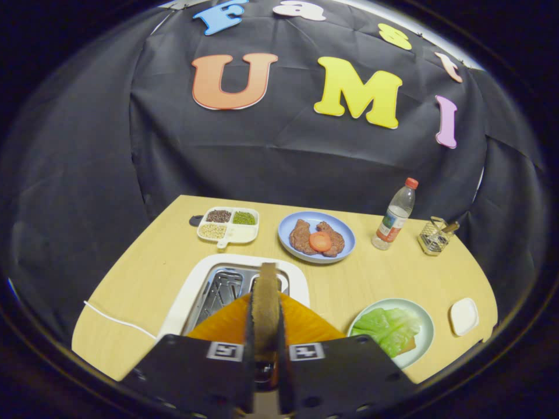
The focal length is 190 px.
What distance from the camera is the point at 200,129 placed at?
0.599m

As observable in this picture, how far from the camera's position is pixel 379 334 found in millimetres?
215

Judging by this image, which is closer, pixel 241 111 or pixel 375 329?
pixel 375 329

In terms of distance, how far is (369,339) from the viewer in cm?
6.1

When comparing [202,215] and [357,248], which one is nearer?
[357,248]

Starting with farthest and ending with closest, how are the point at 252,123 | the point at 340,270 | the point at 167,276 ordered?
the point at 252,123
the point at 340,270
the point at 167,276

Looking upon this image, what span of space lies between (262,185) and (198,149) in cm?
30.3

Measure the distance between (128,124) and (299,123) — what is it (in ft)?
2.184

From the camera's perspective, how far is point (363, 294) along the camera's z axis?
33.7cm

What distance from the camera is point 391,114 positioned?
1.890 feet

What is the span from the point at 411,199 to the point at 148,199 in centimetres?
98.3

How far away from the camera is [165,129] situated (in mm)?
555

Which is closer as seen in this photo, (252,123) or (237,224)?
(237,224)

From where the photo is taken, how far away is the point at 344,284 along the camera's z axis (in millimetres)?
367

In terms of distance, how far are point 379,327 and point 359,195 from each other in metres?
0.642

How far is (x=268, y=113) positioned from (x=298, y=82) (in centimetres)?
19.5

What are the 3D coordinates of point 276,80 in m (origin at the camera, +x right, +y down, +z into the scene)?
(-0.003, -0.555, 0.534)

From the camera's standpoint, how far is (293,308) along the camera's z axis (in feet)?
0.367

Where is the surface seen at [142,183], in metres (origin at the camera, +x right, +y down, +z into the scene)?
(-0.589, -0.134, 0.649)

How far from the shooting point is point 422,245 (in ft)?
1.559

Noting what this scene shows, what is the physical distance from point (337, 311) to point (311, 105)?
0.733 metres

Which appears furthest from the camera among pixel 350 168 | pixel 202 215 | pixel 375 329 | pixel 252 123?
pixel 350 168

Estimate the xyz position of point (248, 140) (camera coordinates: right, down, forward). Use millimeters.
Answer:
(-110, -294, 647)
